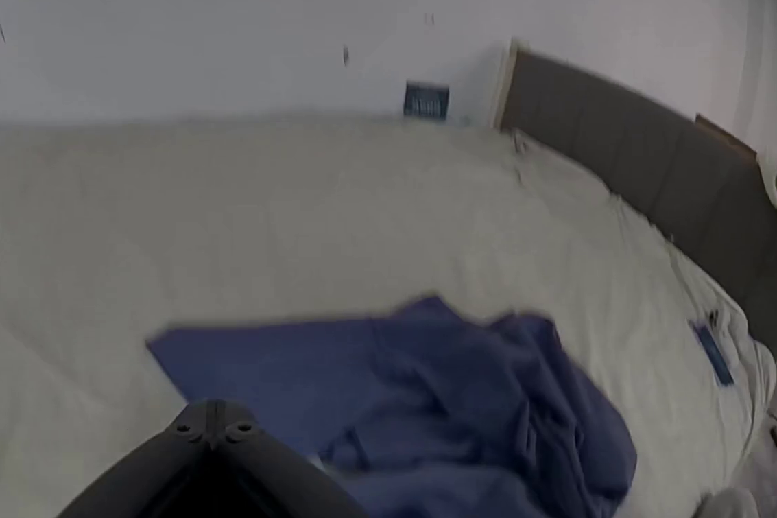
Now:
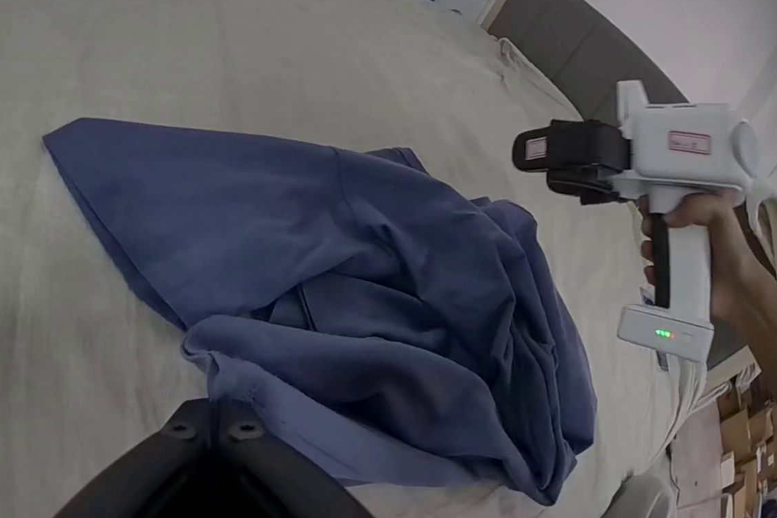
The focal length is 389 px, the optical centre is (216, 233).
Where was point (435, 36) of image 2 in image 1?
[450, 160]
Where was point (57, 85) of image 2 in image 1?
[146, 296]
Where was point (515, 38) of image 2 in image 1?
[525, 125]
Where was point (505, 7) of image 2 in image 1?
[509, 98]
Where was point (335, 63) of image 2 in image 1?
[363, 227]
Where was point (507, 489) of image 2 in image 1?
out of view
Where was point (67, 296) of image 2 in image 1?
hidden
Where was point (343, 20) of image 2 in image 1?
[365, 177]
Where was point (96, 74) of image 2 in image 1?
[174, 283]
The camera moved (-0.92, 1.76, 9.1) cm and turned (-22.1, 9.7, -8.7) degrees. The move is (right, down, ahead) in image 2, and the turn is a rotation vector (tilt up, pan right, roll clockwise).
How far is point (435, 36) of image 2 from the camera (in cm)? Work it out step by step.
Same point in image 1: (450, 160)
Lens distortion: too large to triangulate
Depth by eye ~ 65.1 cm
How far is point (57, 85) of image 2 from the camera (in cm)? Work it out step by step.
Same point in image 1: (146, 296)
Lens distortion: too large to triangulate
Depth by eye ~ 28.3 cm
